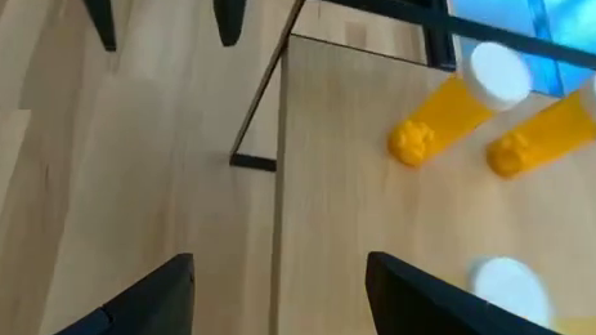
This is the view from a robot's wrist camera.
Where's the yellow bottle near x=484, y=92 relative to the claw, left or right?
I'd say right.

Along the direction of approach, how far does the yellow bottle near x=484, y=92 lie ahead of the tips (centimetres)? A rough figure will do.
I'd say 6 centimetres.

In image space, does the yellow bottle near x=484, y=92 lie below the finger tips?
No.

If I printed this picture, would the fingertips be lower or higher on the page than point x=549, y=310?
The fingertips are higher in the picture.

